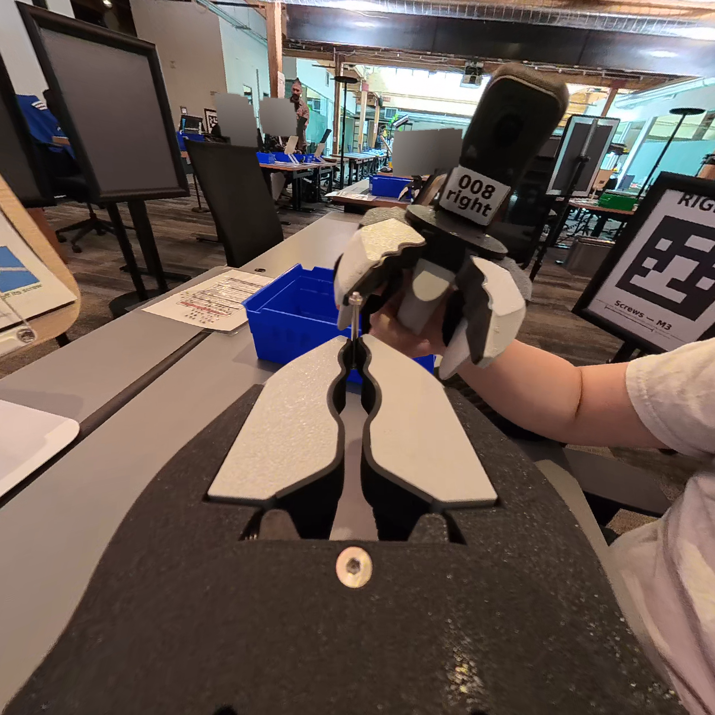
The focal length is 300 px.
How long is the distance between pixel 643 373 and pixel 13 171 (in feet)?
4.199

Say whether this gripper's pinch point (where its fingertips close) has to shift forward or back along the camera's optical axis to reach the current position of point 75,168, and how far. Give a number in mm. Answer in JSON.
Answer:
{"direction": "forward", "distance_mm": 2355}

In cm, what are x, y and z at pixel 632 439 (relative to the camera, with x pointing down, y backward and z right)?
(9.0, -33.2, 30.5)

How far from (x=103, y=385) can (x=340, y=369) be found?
464mm

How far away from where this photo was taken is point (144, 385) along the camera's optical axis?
0.423 meters

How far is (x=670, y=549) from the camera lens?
305 millimetres

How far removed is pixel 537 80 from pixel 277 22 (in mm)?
6791

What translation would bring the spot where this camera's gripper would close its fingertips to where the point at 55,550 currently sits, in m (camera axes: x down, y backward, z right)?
(0.170, -0.107, -0.253)

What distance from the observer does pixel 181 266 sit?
2.579 metres

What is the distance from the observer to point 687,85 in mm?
4770

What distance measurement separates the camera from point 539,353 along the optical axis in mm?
363

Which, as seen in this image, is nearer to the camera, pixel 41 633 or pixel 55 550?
pixel 41 633

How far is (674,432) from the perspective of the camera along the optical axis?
30.1 cm

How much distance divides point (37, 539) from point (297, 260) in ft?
2.990

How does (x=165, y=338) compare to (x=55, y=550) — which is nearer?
(x=55, y=550)

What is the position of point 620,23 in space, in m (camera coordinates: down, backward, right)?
(-4.295, -3.855, 3.385)

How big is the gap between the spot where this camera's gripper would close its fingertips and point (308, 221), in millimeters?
4605

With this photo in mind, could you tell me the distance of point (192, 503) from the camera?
0.062 meters

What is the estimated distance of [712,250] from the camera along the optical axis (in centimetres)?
53.5

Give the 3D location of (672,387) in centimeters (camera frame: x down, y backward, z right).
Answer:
(2.9, -29.5, 31.0)

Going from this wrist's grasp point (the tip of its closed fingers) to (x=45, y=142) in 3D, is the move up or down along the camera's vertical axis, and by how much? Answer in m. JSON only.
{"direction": "up", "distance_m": 1.698}

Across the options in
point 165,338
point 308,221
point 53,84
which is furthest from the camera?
point 308,221

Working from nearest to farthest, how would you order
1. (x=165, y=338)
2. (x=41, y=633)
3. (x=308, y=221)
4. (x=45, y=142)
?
(x=41, y=633) → (x=165, y=338) → (x=45, y=142) → (x=308, y=221)

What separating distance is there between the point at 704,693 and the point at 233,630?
1.397 feet

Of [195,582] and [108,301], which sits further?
[108,301]

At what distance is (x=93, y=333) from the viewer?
506 mm

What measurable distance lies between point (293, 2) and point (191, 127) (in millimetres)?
4119
